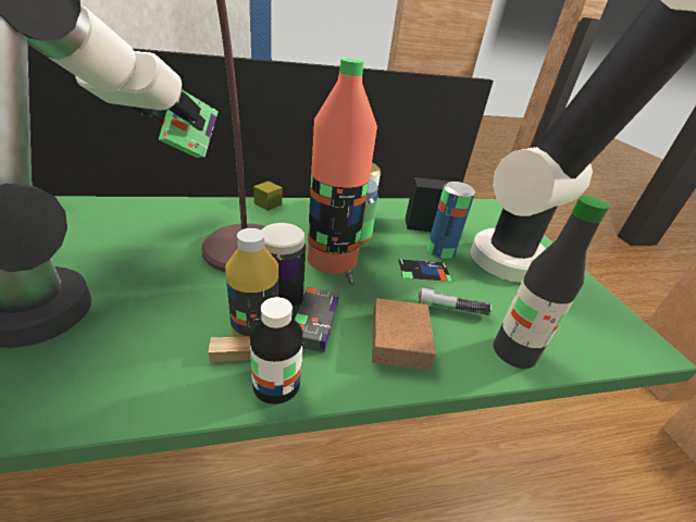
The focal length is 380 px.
The camera sees the jar at (288, 259) at a depth of 50cm.
Between the spot at (531, 199) and the bottle at (549, 287), the more distant from the lens is the spot at (531, 199).
Measured in 3D, the distance from the spot at (44, 397) to the jar at (288, 259) is 30cm.
